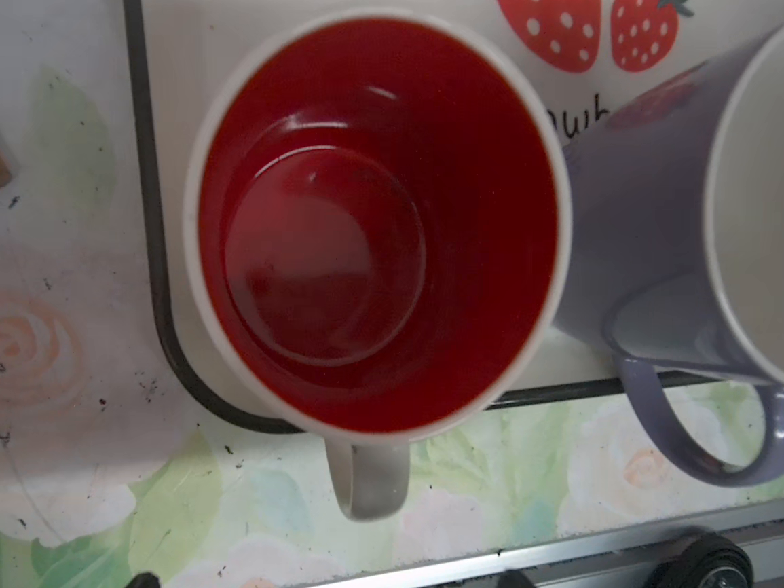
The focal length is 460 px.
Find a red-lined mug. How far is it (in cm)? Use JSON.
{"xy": [377, 181], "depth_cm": 16.4}
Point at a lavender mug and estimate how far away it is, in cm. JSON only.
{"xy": [779, 193], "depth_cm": 15.2}
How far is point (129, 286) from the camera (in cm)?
16.6
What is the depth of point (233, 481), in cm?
18.0
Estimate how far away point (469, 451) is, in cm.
19.7
